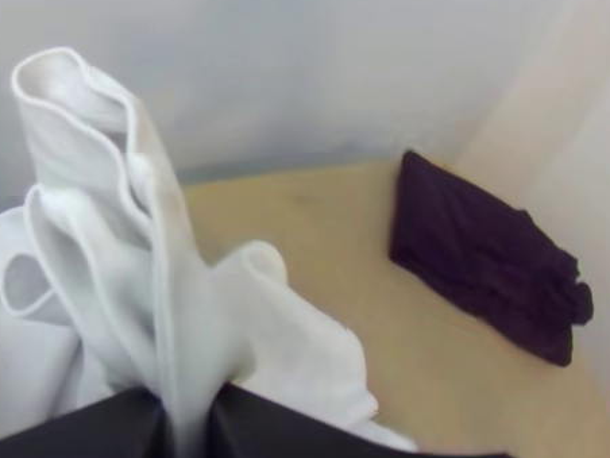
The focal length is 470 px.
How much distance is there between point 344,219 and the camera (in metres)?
0.490

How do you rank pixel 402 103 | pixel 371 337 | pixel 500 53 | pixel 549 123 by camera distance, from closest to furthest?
pixel 371 337 → pixel 402 103 → pixel 500 53 → pixel 549 123

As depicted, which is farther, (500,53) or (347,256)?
(500,53)

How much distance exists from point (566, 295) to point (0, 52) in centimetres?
58.8

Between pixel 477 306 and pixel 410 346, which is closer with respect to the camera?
pixel 410 346

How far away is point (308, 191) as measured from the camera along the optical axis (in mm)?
496

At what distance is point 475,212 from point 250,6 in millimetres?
337

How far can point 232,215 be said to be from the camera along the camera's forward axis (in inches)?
16.80

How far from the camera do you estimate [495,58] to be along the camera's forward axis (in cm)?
75.2

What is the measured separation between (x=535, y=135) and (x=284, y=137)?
0.962 m

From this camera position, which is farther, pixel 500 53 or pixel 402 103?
pixel 500 53

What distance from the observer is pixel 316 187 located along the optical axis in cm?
50.6

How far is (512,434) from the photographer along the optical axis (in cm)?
40.2

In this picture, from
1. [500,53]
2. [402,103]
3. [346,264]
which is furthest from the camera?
[500,53]

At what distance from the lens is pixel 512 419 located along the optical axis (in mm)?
414

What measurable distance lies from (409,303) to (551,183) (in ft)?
4.068

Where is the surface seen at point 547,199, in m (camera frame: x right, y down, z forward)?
(0.847, -0.114, 1.451)

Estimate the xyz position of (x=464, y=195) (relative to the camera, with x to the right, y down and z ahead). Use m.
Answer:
(0.196, -0.042, 0.543)

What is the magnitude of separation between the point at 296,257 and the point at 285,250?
1.2 centimetres

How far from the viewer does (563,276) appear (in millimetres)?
504

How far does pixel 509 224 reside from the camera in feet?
1.763

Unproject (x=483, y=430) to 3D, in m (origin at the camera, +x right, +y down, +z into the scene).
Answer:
(0.179, 0.180, 0.390)

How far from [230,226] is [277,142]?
6.63 inches
